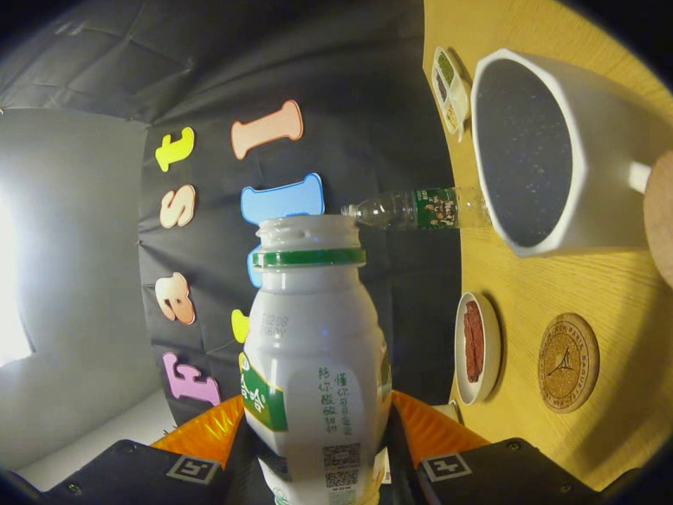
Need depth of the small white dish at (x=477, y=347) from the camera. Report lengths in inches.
14.3in

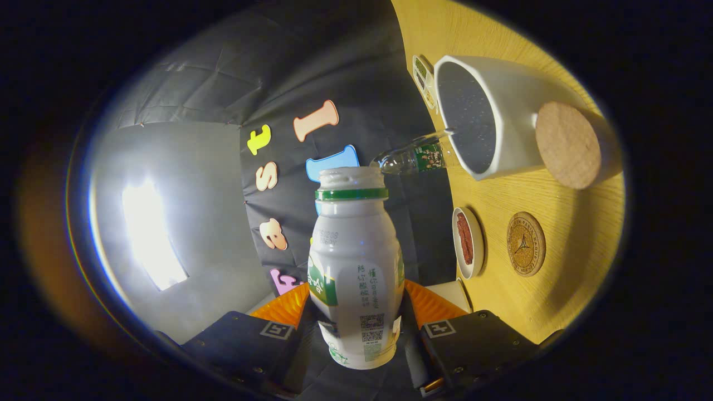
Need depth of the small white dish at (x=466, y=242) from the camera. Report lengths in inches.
15.0in

